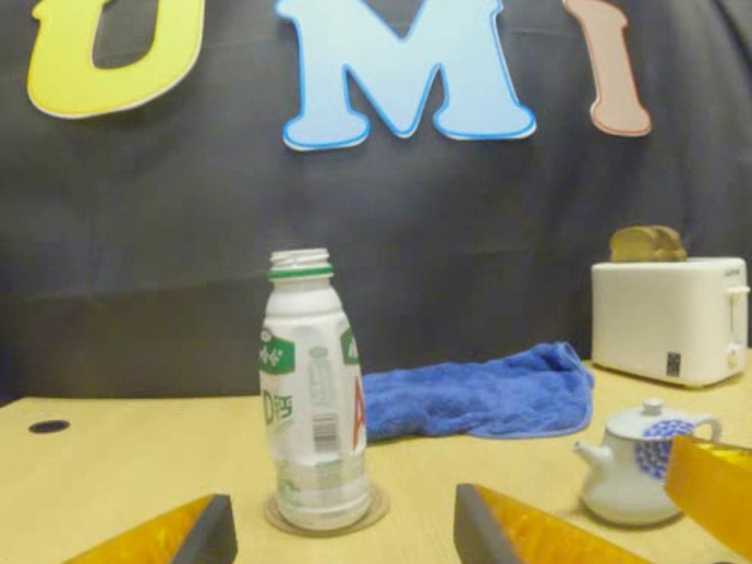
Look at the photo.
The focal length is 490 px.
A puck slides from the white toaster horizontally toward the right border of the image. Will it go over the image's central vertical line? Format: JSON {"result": "no"}
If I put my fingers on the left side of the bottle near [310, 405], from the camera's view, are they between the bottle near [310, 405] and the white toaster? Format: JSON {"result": "no"}
